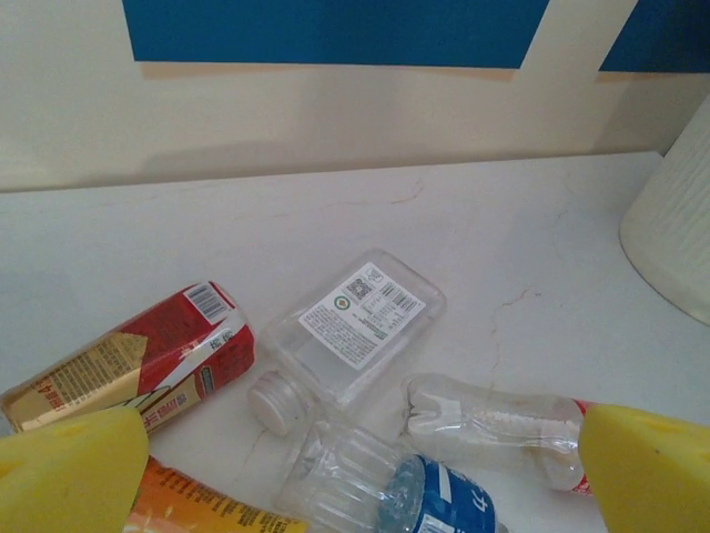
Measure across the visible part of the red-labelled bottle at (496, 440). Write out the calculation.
Real span: about 5.3 cm
Opposite edges: (491, 470), (505, 392)
Span in pixels = sqrt((505 - 491)^2 + (470 - 392)^2) = 79 px
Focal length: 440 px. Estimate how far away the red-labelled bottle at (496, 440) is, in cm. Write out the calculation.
Depth = focal length * real span / span in pixels = 440 * 5.3 / 79 = 29.5 cm
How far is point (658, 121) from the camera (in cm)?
67.0
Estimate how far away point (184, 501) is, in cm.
22.1
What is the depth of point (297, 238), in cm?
44.4
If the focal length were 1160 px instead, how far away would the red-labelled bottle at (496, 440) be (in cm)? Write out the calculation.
Depth = focal length * real span / span in pixels = 1160 * 5.3 / 79 = 77.8 cm
